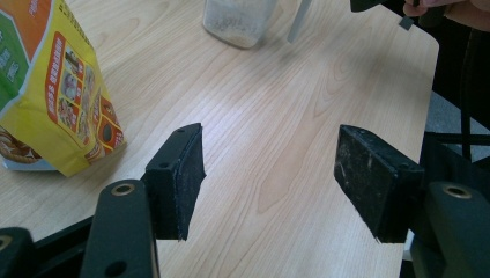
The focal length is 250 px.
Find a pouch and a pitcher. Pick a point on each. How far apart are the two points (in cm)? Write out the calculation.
Pouch: at (51, 92), depth ≈ 11.3 cm
Pitcher: at (237, 22), depth ≈ 27.4 cm
Gap in the image plane ≈ 13.3 cm
Depth gap = 27.4 - 11.3 = 16.1 cm
Total distance = √(gap in the image plane² + depth gap²) = √(13.3² + 16.1²) = 20.9 cm
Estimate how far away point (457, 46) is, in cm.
103.3
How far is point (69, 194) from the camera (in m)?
0.17
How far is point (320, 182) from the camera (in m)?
0.23
